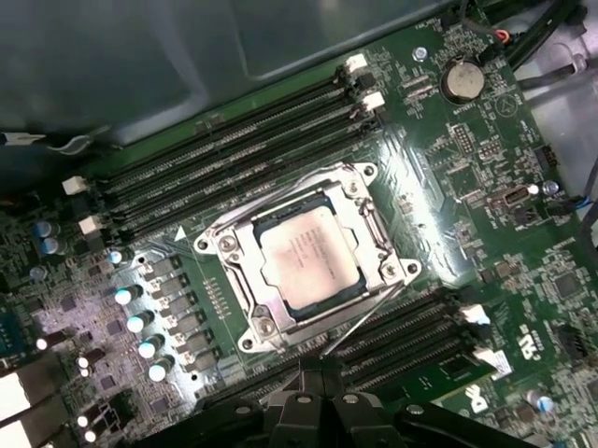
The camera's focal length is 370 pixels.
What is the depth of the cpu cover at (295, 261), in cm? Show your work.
True size ≈ 8.4 cm
Opposite edges: (234, 290), (383, 222)
Size in the image = √((383 - 234)² + (290 - 222)²) = 164 px
Depth = focal length · true size / size in the image = 370 · 8.4 / 164 = 19.0 cm
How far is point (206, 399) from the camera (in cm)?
18.8
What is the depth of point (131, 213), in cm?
18.7
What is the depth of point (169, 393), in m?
0.19
